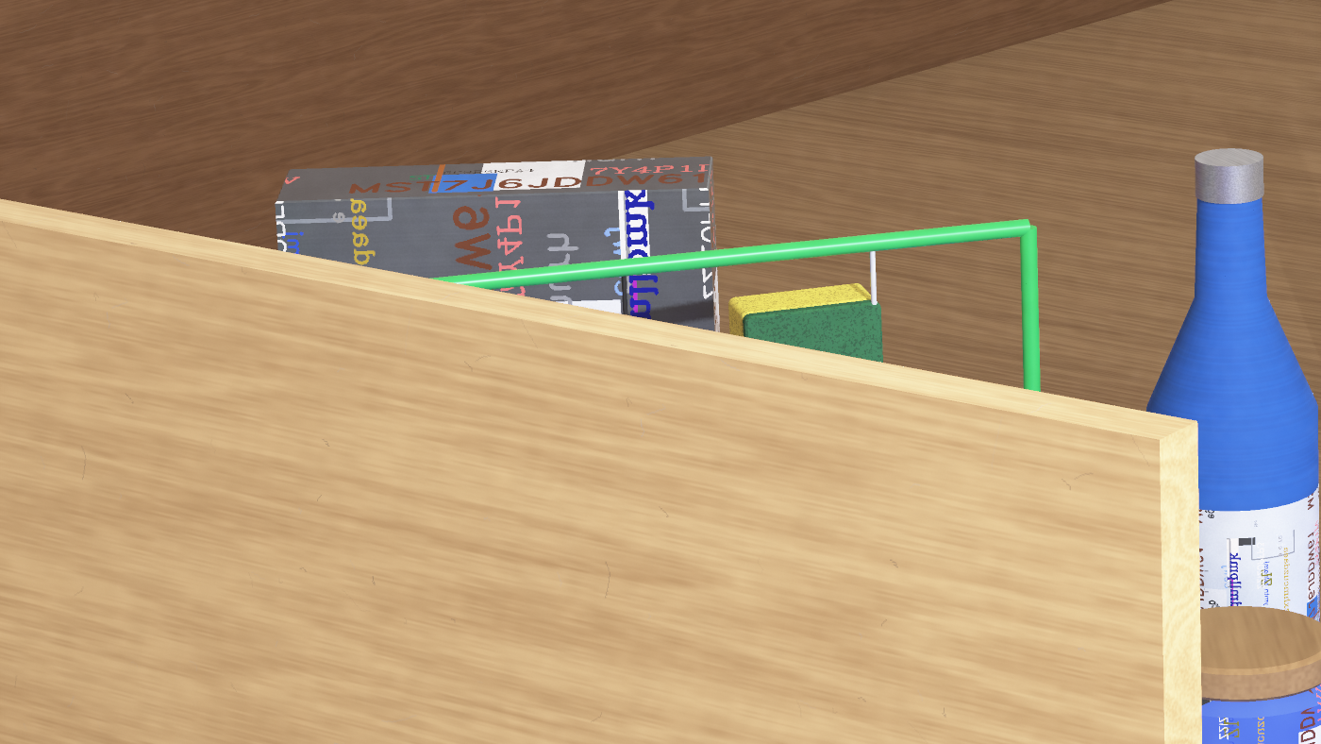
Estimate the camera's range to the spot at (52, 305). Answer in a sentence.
From the look of it, the spot at (52, 305) is 1.81 m from the camera.
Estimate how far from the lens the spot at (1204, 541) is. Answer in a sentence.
The spot at (1204, 541) is at a depth of 2.39 m.
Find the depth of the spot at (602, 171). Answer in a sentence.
Measured from the camera, the spot at (602, 171) is 2.45 m away.
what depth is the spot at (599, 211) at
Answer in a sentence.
Measured from the camera, the spot at (599, 211) is 2.42 m away.
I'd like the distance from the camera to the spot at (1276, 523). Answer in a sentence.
The spot at (1276, 523) is at a depth of 2.39 m.
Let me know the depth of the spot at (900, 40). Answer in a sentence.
From the viewpoint of this photo, the spot at (900, 40) is 6.82 m away.
